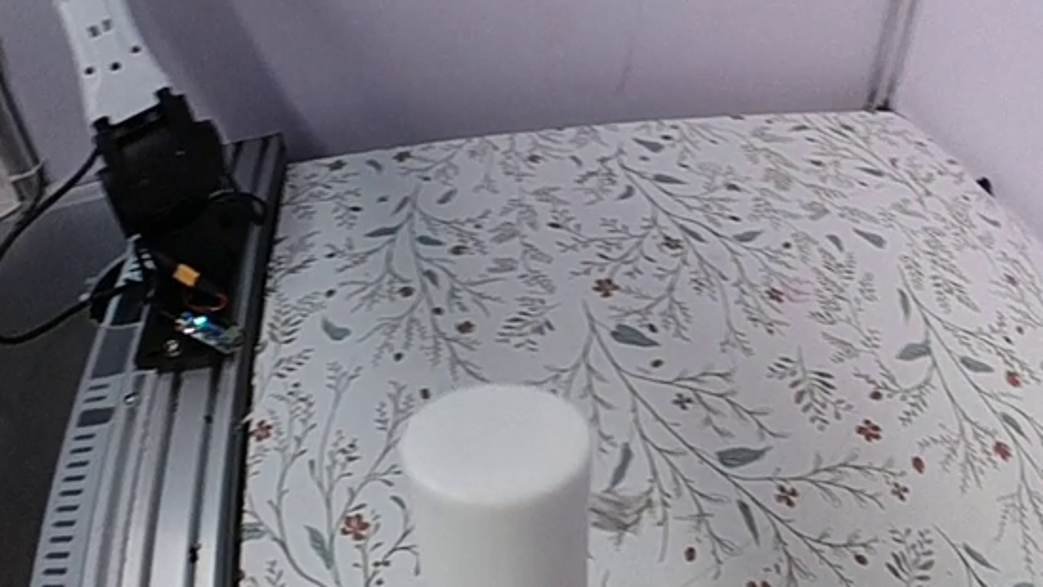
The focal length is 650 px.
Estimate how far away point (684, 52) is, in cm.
65.5
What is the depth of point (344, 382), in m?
0.402
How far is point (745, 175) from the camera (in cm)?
55.9
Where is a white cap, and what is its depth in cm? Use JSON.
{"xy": [496, 458], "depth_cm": 5.2}
